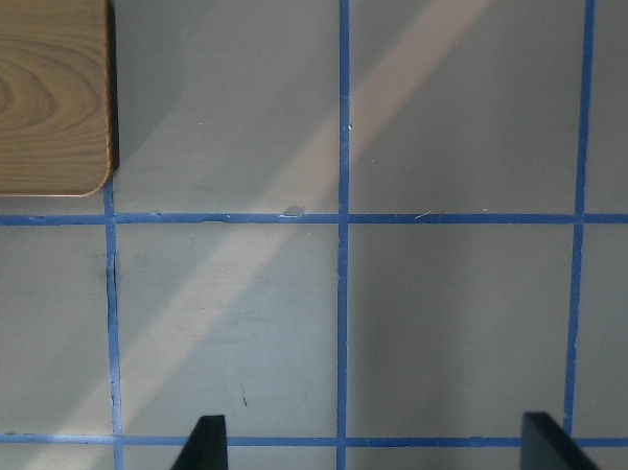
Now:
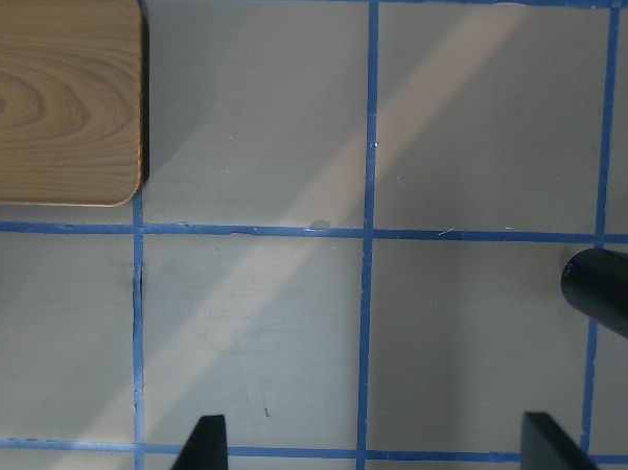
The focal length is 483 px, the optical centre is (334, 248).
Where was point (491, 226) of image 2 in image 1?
[468, 208]
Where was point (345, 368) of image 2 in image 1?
[323, 355]
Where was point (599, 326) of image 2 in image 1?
[580, 309]
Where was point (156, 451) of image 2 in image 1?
[135, 443]
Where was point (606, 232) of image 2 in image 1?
[586, 212]
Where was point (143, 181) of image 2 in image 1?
[113, 170]
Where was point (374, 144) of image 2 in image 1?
[347, 127]
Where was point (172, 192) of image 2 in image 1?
[143, 181]
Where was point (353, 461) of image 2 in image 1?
[333, 448]
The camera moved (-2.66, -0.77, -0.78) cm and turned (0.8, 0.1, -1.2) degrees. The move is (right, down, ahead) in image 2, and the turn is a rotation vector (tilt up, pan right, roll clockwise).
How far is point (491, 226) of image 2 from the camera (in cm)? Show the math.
In image 1: (468, 208)
Lens distortion: small
Corrected for the turn = (468, 208) rotated by (-0.8, -0.1, 1.2) degrees = (468, 218)
Shift in x = 468 − 491 = -23 px
Pixels from centre = 468 − 334 = 134 px
Depth = (focal length × move right − pixels from centre × move ahead) ÷ shift = (483 × (-2.66) − 134 × (-0.78)) ÷ (-23) = (-1284.78 − (-104.52)) ÷ (-23) = -1180.26 ÷ (-23) = 51.3 cm
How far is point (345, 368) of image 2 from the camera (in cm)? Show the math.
In image 1: (323, 355)
Lens distortion: small
Corrected for the turn = (323, 355) rotated by (-0.8, -0.1, 1.2) degrees = (320, 362)
Shift in x = 320 − 345 = -25 px
Pixels from centre = 320 − 334 = -14 px
Depth = (focal length × move right − pixels from centre × move ahead) ÷ shift = (483 × (-2.66) − (-14) × (-0.78)) ÷ (-25) = (-1284.78 − 10.92) ÷ (-25) = -1295.7 ÷ (-25) = 51.8 cm
